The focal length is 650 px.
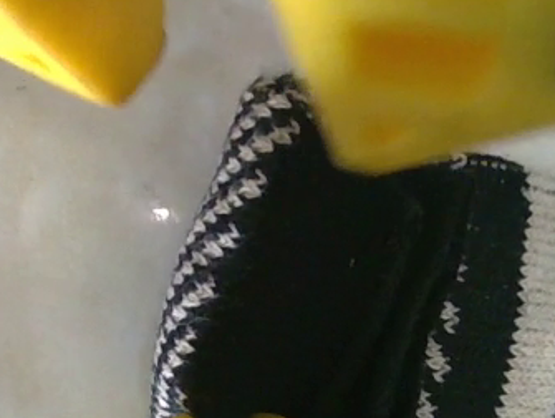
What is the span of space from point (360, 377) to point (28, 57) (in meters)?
0.069

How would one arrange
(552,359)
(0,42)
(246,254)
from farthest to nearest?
1. (552,359)
2. (246,254)
3. (0,42)

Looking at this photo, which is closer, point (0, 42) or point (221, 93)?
point (0, 42)

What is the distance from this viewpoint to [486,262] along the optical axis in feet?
0.375

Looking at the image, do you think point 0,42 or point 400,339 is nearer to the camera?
point 0,42

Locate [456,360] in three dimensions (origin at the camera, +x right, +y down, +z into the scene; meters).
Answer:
(0.029, 0.025, 0.111)

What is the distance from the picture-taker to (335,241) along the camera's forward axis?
0.338 feet

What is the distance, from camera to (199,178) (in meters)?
0.111

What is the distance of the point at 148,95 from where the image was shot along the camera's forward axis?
111 millimetres

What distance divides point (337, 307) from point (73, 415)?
4.6cm

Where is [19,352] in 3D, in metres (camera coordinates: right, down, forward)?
(-0.042, 0.023, 0.102)

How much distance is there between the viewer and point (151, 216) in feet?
0.356

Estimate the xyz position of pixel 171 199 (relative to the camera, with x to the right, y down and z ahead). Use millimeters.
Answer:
(-18, -2, 110)

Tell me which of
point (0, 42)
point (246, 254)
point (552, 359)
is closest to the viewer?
point (0, 42)

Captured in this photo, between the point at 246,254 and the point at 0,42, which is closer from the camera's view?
the point at 0,42

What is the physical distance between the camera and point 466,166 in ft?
0.378

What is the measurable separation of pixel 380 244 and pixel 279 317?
0.022 m

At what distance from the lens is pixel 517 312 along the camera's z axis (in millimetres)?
115

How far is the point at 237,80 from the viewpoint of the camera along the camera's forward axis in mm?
114

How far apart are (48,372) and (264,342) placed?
1.44 inches

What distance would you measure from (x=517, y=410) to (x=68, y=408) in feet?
0.245

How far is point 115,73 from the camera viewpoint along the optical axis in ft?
0.272

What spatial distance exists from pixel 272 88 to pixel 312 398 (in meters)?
0.048
